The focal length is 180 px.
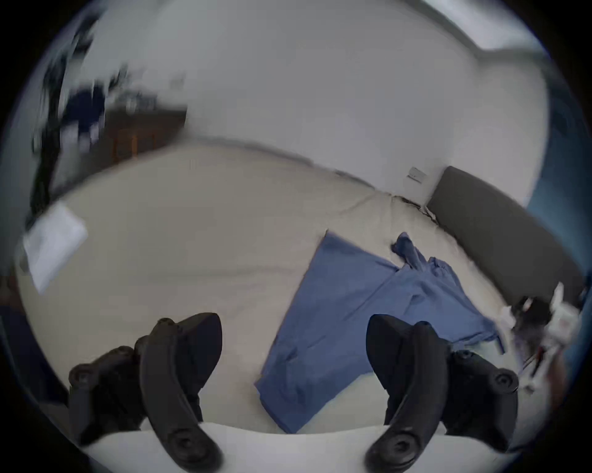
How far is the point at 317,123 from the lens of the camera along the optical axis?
1098 mm

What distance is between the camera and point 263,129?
3.762 ft

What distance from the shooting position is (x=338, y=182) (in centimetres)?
108.9

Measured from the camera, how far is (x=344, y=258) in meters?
0.42

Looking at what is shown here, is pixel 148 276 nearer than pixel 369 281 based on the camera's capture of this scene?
Yes

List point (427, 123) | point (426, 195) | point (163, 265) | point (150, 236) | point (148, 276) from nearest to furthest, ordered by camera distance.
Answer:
point (148, 276) < point (163, 265) < point (150, 236) < point (427, 123) < point (426, 195)

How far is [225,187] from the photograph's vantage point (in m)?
0.57

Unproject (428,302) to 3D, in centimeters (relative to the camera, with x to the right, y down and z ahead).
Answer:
(34.7, 17.4, 35.6)

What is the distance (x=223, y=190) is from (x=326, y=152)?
952 millimetres

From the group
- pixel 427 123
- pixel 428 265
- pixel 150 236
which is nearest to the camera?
pixel 150 236

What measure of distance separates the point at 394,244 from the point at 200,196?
0.65m

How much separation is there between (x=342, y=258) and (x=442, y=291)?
364 millimetres

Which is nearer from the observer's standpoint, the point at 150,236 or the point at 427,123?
the point at 150,236

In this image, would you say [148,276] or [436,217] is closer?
[148,276]

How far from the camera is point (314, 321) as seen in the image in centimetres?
26.5

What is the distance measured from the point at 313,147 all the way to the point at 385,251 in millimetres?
1011

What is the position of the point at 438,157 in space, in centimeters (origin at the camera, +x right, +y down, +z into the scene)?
(122.5, -68.7, 108.5)

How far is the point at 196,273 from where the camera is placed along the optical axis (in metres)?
0.27

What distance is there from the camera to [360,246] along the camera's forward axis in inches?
19.64

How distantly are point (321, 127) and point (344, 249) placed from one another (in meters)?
1.07

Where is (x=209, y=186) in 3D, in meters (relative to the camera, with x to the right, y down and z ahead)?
(-0.304, -0.179, 0.551)

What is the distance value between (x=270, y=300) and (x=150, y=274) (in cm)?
22.0

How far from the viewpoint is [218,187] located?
0.56 meters
